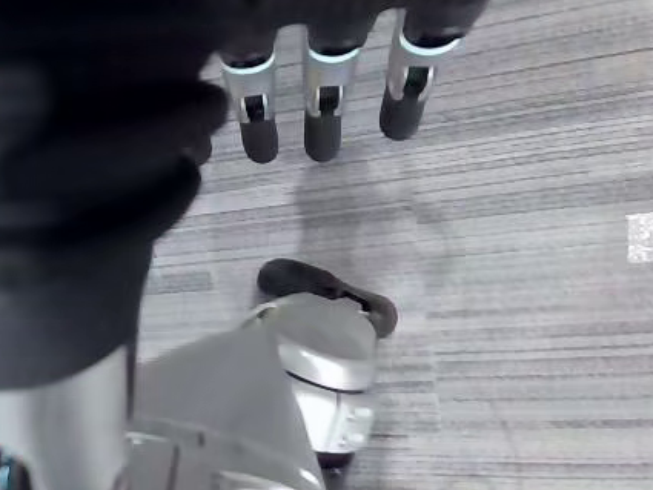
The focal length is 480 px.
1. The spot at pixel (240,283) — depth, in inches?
The camera is 25.0 inches from the spot at pixel (240,283).
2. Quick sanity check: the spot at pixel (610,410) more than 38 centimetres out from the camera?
yes
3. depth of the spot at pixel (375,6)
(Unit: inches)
Looks like 4.0 inches.
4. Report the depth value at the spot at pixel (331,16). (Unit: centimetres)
It's 9.8 centimetres away.
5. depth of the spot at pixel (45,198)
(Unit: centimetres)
Its depth is about 5.0 centimetres.
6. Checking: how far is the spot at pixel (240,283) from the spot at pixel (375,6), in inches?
Approximately 22.0 inches.
